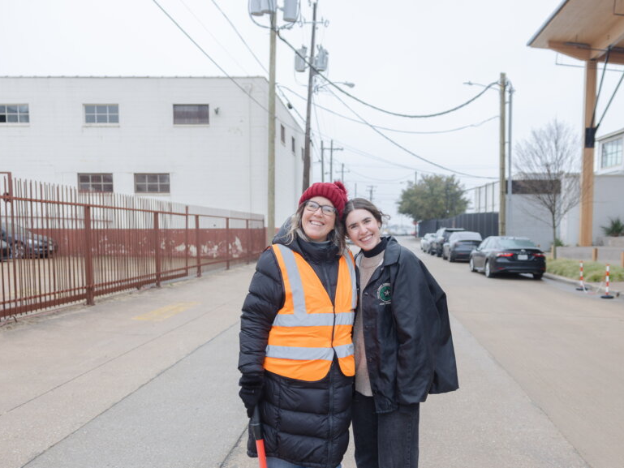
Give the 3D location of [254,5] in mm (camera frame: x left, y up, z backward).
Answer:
(1872, 7531, -15832)

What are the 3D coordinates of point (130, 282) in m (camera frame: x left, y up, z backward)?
(3.93, -1.06, -10.65)

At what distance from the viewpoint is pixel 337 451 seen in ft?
6.95

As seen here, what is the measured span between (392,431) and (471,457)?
1.46 metres

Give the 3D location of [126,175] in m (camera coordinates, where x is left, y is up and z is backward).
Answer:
(9.03, 2.87, -24.05)

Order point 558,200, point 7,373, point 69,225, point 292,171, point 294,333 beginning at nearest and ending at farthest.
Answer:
point 294,333
point 7,373
point 69,225
point 558,200
point 292,171

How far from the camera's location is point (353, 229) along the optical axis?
229 cm

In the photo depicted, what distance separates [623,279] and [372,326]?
1375cm

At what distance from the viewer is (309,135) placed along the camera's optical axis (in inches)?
903

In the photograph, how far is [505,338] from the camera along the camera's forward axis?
6.74 metres

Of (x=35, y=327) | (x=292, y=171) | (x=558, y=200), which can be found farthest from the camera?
(x=292, y=171)

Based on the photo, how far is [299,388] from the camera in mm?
2093

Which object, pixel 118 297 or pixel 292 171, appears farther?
pixel 292 171

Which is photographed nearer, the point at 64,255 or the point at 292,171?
the point at 64,255

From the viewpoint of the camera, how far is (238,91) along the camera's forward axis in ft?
76.6

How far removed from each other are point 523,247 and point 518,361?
10.2 meters

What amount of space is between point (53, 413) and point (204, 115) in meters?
21.1

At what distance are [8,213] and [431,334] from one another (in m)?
7.12

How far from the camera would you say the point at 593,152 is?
2149 cm

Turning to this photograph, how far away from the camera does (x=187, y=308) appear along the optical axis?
9.18 meters

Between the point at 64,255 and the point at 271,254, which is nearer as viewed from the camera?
the point at 271,254

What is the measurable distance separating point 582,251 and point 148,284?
778 inches

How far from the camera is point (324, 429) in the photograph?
6.83ft
